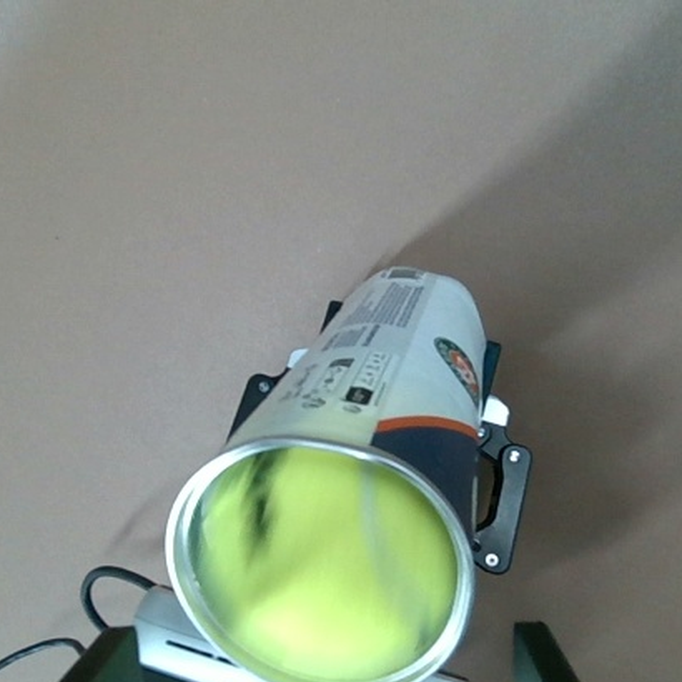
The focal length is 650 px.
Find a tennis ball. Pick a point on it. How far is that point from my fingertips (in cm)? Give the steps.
Where the fingertips would meet: pixel (327, 636), depth ~ 16.4 cm
Tennis ball: pixel (323, 564), depth ~ 17.1 cm
Ahead = object depth - fingertip depth = 17.1 - 16.4 = 0.7 cm
Right of the fingertips ~ -0.1 cm
Down from the fingertips ~ -1.6 cm
Straight-line distance = sqrt(ahead**2 + right**2 + down**2) = sqrt(0.7**2 + (-0.1)**2 + (-1.6)**2) = 1.7 cm
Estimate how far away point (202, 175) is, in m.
0.338
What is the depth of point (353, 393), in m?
0.170
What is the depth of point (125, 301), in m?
0.381
